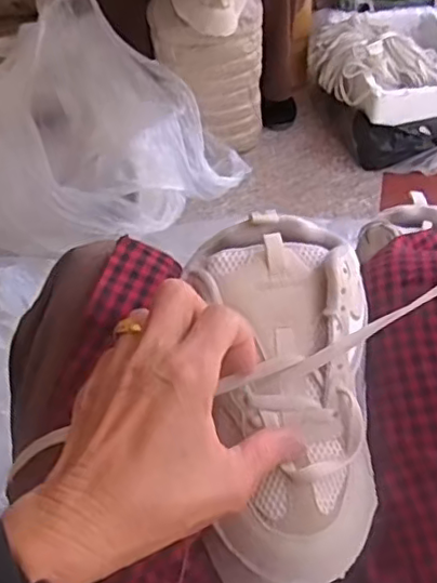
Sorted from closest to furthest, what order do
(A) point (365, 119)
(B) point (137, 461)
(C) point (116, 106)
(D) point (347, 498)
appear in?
(B) point (137, 461) < (D) point (347, 498) < (C) point (116, 106) < (A) point (365, 119)

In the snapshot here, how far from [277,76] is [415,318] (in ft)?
3.153

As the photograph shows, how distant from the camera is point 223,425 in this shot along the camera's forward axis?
384 mm

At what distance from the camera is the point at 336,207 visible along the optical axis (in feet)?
3.881

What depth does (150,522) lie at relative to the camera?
0.284 metres

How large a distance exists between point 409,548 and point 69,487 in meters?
0.193

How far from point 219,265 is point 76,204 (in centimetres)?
57.1

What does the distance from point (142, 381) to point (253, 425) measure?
8.7 cm

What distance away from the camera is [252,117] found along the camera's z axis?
125.1cm

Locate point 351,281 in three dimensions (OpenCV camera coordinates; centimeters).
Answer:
(7.8, -0.6, 38.3)

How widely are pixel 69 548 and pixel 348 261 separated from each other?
21.7cm

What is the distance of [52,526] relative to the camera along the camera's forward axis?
10.60 inches

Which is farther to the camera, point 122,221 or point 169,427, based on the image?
point 122,221

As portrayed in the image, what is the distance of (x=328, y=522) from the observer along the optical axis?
0.344 m

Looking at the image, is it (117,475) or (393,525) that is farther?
(393,525)

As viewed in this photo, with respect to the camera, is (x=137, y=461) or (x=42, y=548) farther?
(x=137, y=461)

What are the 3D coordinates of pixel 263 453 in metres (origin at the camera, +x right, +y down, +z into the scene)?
(0.023, 0.083, 0.332)

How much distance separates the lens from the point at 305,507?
1.125ft

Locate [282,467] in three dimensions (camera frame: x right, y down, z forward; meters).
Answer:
(0.035, 0.095, 0.350)

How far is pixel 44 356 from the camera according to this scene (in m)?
0.412

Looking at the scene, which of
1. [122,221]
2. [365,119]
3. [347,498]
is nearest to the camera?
[347,498]

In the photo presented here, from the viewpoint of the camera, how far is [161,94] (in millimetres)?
1090

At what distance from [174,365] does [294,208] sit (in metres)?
0.913
